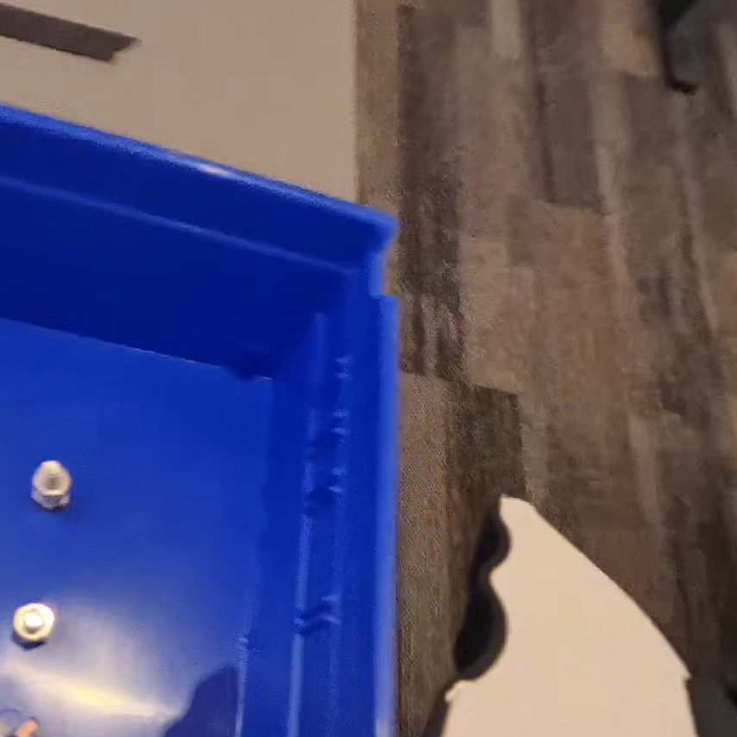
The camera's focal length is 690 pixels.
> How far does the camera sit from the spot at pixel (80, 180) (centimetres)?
25.3 cm.
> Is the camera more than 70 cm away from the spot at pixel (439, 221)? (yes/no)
Yes.
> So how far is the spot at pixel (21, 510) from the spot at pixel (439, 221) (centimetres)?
143.4 cm.
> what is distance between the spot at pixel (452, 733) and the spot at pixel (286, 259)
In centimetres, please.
23.2 cm.
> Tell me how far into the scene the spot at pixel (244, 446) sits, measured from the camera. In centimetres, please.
31.9 cm.
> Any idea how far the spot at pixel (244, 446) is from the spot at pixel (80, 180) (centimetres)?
13.1 cm.
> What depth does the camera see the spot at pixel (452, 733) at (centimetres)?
7.3 cm.
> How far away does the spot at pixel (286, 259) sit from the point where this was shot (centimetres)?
28.7 cm.
